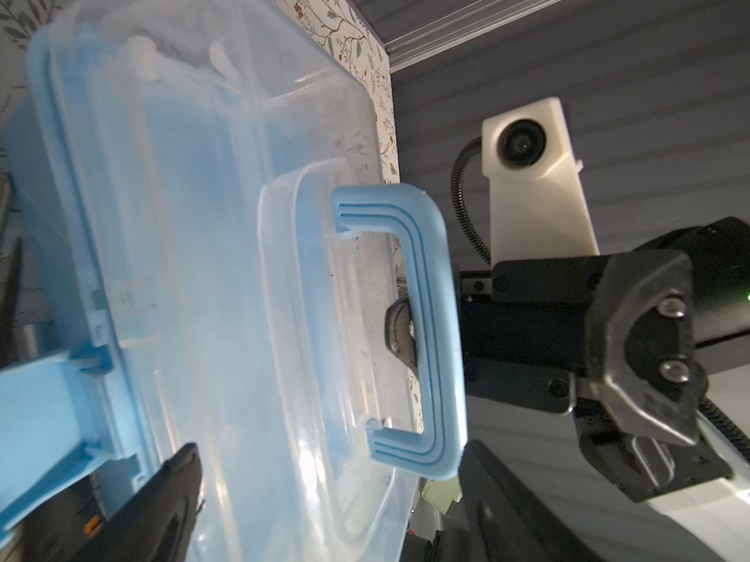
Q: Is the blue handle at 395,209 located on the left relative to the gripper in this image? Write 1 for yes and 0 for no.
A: 0
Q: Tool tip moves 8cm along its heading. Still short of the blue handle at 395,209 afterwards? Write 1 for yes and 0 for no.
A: 0
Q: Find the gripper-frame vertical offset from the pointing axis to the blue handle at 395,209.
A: up 5.4cm
